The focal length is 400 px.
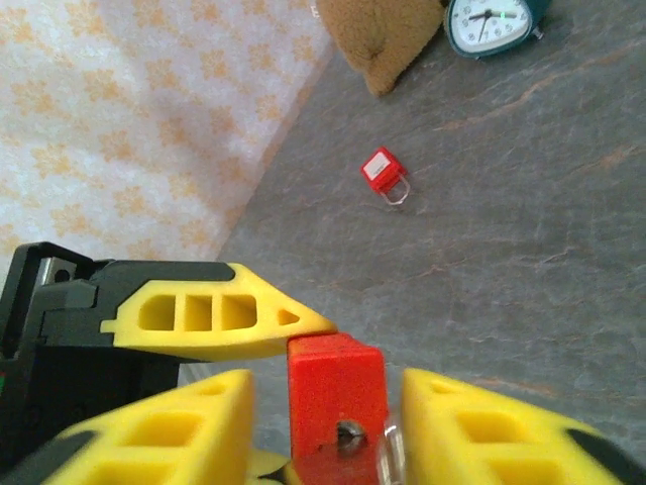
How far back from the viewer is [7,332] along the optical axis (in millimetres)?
126

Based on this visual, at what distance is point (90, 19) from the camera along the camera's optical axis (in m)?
0.593

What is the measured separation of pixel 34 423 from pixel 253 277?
2.85 inches

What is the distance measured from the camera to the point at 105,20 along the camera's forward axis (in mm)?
602

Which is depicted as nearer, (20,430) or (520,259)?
(20,430)

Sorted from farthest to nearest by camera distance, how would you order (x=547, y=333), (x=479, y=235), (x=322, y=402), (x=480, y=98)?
(x=480, y=98) → (x=479, y=235) → (x=547, y=333) → (x=322, y=402)

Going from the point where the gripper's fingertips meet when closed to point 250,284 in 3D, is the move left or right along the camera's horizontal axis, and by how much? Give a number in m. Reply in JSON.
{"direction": "left", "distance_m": 0.024}

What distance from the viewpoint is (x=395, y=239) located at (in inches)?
15.56

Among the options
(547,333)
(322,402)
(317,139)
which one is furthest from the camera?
(317,139)

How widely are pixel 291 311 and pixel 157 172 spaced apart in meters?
0.651

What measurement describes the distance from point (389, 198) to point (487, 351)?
0.201 m

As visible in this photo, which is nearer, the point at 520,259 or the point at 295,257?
the point at 520,259

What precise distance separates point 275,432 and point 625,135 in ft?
1.285

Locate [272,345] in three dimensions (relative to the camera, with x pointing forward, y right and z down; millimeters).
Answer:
(118, -16, 32)

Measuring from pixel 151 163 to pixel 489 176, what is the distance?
563 millimetres

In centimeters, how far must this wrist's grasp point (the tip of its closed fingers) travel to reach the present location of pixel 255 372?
39.6

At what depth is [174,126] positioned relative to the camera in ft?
2.255

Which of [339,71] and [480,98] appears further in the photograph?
[339,71]

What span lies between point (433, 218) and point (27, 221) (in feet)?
1.989

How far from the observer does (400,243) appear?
0.387 metres

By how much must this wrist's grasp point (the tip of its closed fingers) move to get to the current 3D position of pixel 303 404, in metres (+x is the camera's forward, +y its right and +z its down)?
(-0.009, -0.005, 0.000)

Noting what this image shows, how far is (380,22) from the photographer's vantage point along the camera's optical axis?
1.511 feet

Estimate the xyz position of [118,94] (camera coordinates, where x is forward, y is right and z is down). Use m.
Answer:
(0.633, -0.337, -0.234)

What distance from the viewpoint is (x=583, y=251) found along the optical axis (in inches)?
10.28

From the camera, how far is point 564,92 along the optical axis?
328mm

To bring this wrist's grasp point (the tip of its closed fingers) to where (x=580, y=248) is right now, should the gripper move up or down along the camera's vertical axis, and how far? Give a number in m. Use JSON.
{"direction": "up", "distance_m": 0.029}

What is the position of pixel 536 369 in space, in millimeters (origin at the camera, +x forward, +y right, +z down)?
(249, 133, 83)
